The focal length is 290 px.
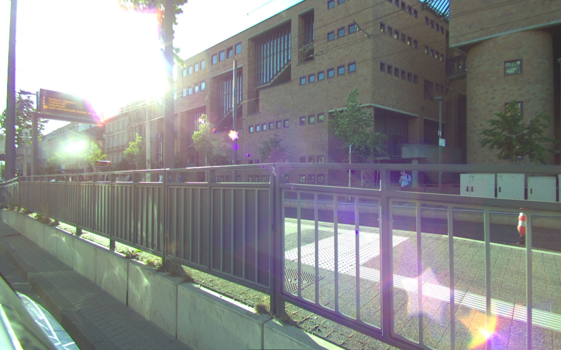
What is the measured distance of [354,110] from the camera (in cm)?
1409

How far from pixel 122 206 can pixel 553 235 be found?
9.49m

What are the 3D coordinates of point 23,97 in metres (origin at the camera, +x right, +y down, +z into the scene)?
(-13.13, -3.86, 15.14)

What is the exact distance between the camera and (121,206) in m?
3.56

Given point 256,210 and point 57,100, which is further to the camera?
point 256,210

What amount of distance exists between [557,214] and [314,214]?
24.5 ft

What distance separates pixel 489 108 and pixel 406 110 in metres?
7.93

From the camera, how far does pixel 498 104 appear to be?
77.6 ft

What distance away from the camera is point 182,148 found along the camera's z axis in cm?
5021

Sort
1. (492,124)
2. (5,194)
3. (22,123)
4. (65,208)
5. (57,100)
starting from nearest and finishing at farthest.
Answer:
1. (65,208)
2. (57,100)
3. (5,194)
4. (22,123)
5. (492,124)

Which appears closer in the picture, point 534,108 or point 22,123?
point 22,123

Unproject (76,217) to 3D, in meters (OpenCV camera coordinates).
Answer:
(-3.30, 0.70, 4.81)

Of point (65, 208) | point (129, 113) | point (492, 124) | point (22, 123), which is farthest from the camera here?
point (129, 113)

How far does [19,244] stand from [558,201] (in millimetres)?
15784

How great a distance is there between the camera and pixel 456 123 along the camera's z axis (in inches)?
1482

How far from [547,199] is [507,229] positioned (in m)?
3.82

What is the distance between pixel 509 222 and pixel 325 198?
8.69m

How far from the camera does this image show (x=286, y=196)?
18.3 meters

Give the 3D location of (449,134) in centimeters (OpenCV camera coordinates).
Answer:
(2237, -495, 3769)

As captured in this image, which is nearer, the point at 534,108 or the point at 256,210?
the point at 256,210

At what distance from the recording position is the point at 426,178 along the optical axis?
131 ft

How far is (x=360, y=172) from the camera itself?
2834 centimetres

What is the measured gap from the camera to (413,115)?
31729 mm
